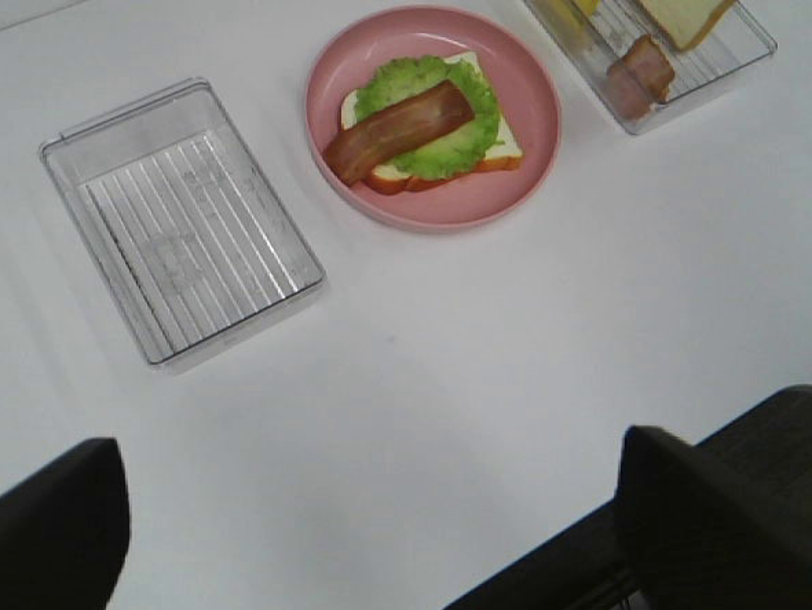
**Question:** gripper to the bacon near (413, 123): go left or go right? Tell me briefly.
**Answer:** Looks like right.

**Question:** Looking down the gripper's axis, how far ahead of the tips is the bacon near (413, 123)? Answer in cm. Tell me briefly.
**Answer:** Estimated 44.2 cm.

